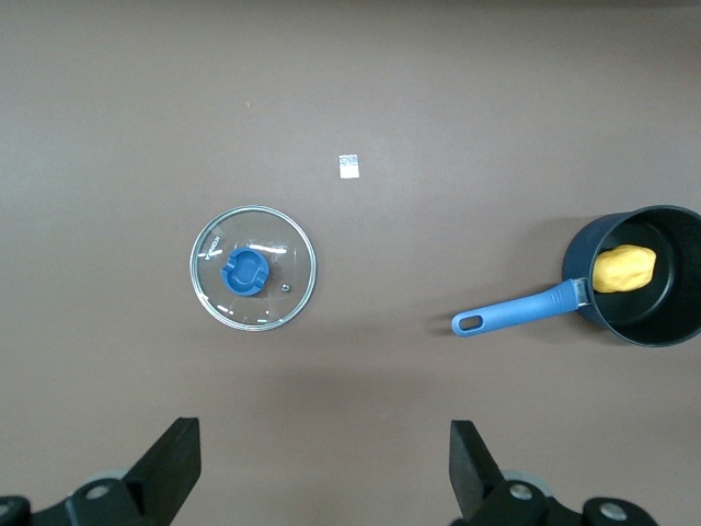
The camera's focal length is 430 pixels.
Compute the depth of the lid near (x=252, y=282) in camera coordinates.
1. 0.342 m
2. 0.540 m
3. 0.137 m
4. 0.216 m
2
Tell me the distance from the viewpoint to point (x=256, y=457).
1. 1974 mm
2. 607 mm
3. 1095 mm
2
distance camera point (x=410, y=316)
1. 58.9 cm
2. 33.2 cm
1
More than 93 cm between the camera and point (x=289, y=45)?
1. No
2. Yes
1
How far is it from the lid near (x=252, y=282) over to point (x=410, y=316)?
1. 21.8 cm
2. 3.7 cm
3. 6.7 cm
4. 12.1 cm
1
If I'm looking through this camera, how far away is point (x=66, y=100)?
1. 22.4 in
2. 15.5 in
1
